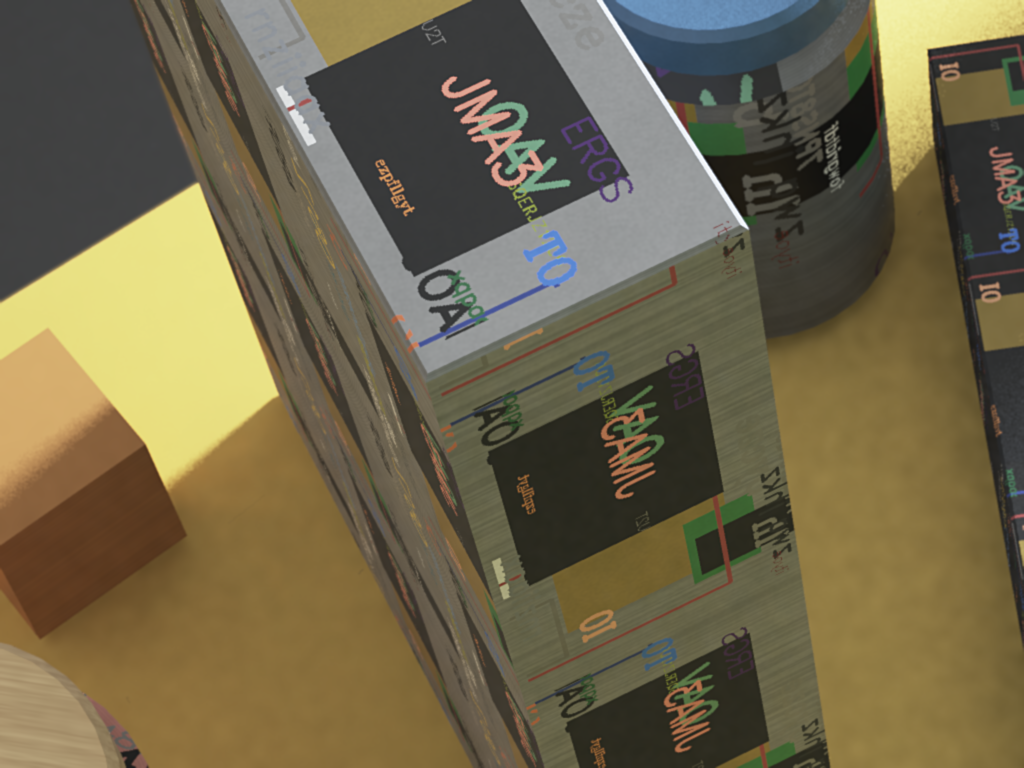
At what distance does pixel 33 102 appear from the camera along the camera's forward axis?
6.886ft

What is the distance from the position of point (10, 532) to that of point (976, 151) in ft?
0.764

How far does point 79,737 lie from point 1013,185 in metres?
0.259

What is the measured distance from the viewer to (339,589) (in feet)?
2.613

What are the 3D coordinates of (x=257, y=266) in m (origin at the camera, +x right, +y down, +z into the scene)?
(-0.051, -0.024, 0.698)

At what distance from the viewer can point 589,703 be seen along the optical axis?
1.891 ft

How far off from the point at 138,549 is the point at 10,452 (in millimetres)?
41

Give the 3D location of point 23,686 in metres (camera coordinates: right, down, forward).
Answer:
(-0.092, 0.057, 0.658)

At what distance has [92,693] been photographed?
0.791m

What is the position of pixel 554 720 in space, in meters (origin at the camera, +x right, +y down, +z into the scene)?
(0.007, 0.056, 0.576)

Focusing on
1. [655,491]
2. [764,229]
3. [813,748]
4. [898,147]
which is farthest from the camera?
[898,147]

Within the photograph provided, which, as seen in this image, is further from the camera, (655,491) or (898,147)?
(898,147)

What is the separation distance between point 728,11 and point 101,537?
190 mm

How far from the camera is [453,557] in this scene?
570 mm

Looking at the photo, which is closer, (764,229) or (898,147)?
(764,229)

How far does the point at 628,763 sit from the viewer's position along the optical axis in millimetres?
599

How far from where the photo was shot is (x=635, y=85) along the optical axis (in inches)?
19.90

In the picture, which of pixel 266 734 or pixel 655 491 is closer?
pixel 655 491

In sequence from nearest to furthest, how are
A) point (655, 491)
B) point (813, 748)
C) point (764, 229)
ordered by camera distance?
point (655, 491) → point (813, 748) → point (764, 229)

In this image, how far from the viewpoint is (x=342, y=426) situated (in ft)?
2.213

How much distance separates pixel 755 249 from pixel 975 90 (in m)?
0.067

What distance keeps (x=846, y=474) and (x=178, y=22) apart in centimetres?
24.3

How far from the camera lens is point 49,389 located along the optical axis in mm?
787
